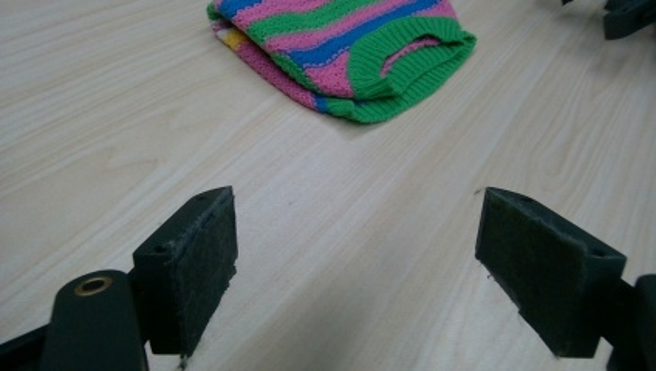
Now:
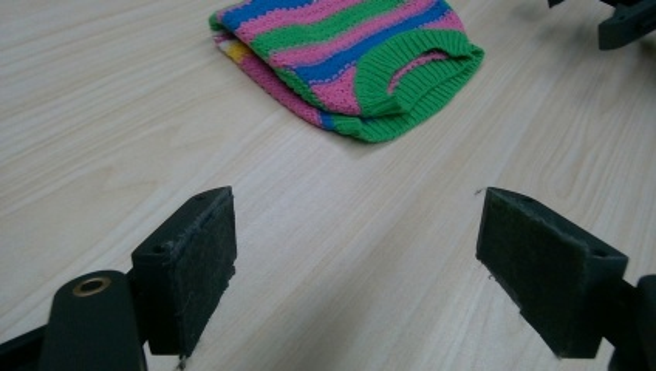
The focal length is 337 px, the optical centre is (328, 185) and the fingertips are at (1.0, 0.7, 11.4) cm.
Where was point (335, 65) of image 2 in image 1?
[329, 51]
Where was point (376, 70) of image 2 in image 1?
[369, 55]
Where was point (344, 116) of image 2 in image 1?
[337, 99]
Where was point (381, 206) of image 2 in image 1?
[373, 183]
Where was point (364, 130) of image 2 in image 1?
[357, 112]
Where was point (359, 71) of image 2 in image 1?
[352, 56]
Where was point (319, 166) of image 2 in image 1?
[314, 145]
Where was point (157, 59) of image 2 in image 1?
[157, 48]
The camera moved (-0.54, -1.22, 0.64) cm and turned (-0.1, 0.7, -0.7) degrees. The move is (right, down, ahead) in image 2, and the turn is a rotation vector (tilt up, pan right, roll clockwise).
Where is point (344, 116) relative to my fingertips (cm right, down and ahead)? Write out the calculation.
Same point in image 1: (337, 99)
Lens distortion: small
Without the rotation = (337, 99) rotated by (0.1, -0.7, 0.7) degrees = (334, 98)
Parallax in y = 98 - 116 = -18 px
Pixels from centre = 98 - 185 = -87 px
Depth = (focal length × move down - pixels from centre × move ahead) / parallax = (337 × (-1.22) - (-87) × 0.64) / (-18) = (-411.14 - (-55.68)) / (-18) = -355.46 / (-18) = 19.7 cm
Right of the camera = (x - centre x) × depth / focal length = (344 - 328) × 19.7 / 337 = 0.9 cm
Down from the camera = (y - centre y) × depth / focal length = (116 - 185) × 19.7 / 337 = -4.0 cm
From the fingertips = (right, down, depth) - fingertips = (0.9, -4.0, 19.7) - (1.0, 0.7, 11.4) = (-0.1, -4.7, 8.3) cm
If I closed now, would that point be between the fingertips? no
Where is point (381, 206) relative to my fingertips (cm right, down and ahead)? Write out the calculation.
Same point in image 1: (373, 183)
Lens distortion: small
Without the rotation = (373, 183) rotated by (0.1, -0.7, 0.7) degrees = (369, 183)
Parallax in y = 183 - 206 = -23 px
Pixels from centre = 183 - 185 = -2 px
Depth = (focal length × move down - pixels from centre × move ahead) / parallax = (337 × (-1.22) - (-2) × 0.64) / (-23) = (-411.14 - (-1.28)) / (-23) = -409.86 / (-23) = 17.8 cm
Right of the camera = (x - centre x) × depth / focal length = (381 - 328) × 17.8 / 337 = 2.8 cm
Down from the camera = (y - centre y) × depth / focal length = (206 - 185) × 17.8 / 337 = 1.1 cm
From the fingertips = (right, down, depth) - fingertips = (2.8, 1.1, 17.8) - (1.0, 0.7, 11.4) = (1.8, 0.4, 6.4) cm
If I closed now, would that point be between the fingertips? no
